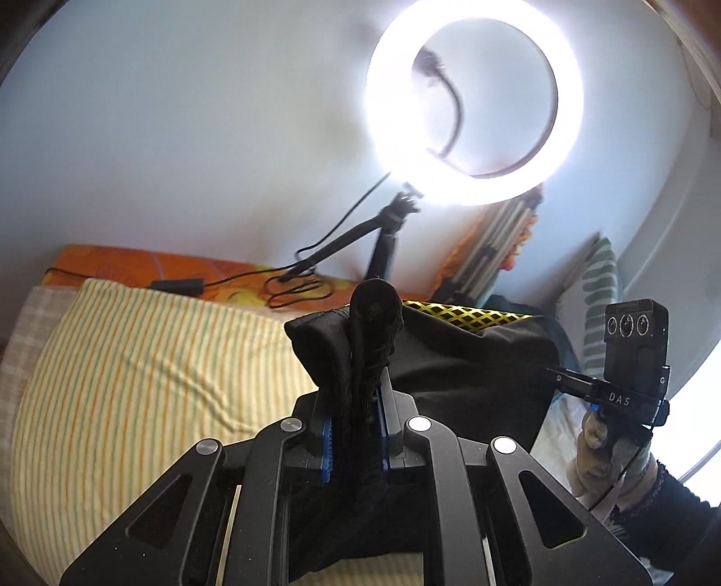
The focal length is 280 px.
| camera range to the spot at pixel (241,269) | 0.35 m. |
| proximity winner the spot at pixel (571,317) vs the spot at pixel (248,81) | The spot at pixel (248,81). |
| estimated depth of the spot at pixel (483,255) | 0.42 m. |
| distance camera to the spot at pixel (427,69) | 0.19 m. |
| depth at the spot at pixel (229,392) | 0.21 m. |
